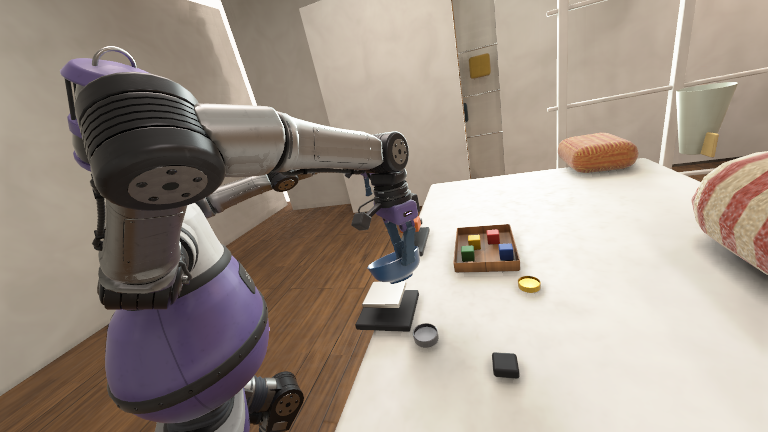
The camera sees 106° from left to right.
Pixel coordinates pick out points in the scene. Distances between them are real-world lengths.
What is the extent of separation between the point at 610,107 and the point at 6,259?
5.341 metres

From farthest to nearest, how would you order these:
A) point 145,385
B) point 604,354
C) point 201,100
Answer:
point 201,100, point 145,385, point 604,354

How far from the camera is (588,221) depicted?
978 millimetres

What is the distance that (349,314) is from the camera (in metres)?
2.015

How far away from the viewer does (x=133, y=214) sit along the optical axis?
29.1 centimetres

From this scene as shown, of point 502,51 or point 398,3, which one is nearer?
point 398,3

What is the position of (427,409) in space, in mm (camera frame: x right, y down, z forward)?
(76, 339, 511)

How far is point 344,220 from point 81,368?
2.578 meters

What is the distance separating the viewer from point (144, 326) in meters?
0.595

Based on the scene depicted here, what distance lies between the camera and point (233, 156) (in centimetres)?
28.4

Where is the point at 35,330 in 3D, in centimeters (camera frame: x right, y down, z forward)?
(-259.9, 85.4, 217.5)

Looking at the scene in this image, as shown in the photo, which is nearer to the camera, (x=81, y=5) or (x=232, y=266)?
(x=232, y=266)

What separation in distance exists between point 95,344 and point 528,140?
4.529 meters

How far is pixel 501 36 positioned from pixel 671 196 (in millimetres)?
2728

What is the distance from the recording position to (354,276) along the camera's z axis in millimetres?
2460

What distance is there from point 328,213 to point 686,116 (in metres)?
3.619

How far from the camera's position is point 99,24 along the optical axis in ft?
8.947

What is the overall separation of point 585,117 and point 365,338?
3.211 meters

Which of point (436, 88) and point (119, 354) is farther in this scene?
point (436, 88)

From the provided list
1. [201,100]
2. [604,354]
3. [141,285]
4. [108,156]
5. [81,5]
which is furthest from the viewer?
[201,100]

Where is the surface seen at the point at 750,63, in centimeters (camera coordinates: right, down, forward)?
(332.3, -138.3, 264.4)

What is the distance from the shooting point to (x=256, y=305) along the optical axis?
76.8 cm

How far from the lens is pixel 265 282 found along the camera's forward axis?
2.689 meters
